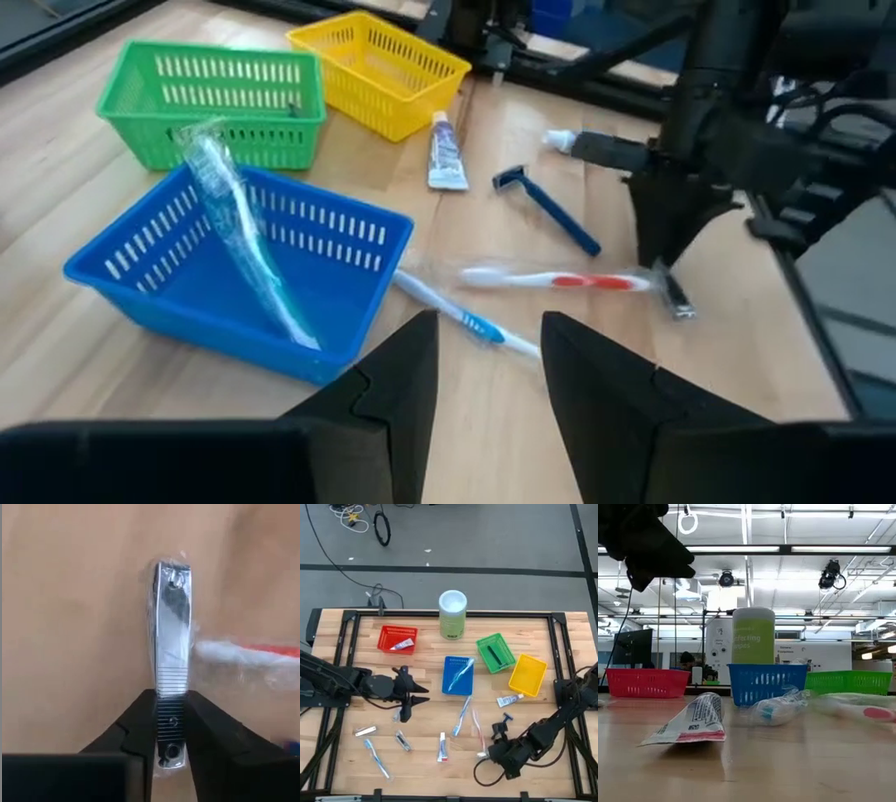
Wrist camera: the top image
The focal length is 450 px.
L/R offset to the blue razor seen at (x=551, y=210) from the tips? Answer in cm. Use signs: + is right.
Answer: +7.7
